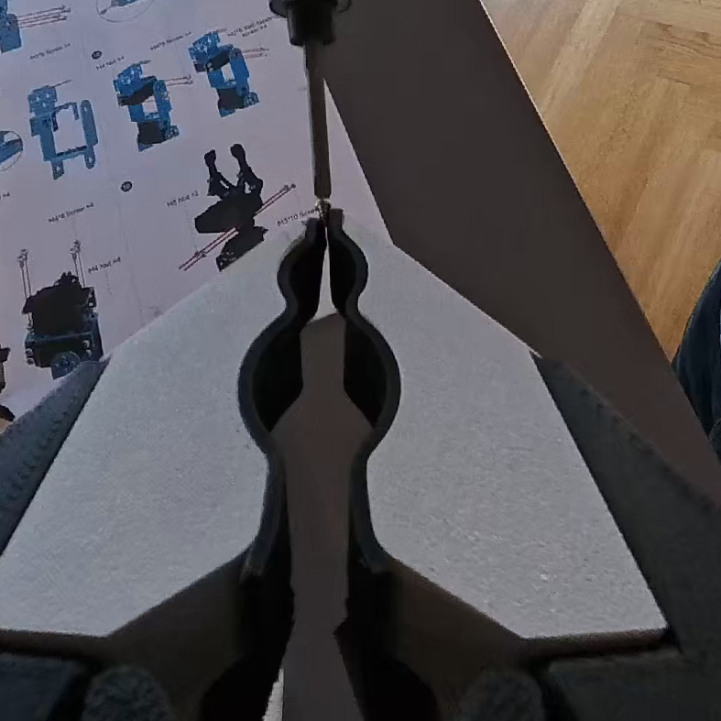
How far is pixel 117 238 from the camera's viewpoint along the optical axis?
31.0 cm

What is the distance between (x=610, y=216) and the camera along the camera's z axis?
1.361 meters

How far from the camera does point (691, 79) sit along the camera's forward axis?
1.432 m

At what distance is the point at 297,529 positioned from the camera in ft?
0.847

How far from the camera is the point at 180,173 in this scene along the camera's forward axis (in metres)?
0.316

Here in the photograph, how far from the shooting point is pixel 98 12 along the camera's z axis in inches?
14.10

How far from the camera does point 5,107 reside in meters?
0.344
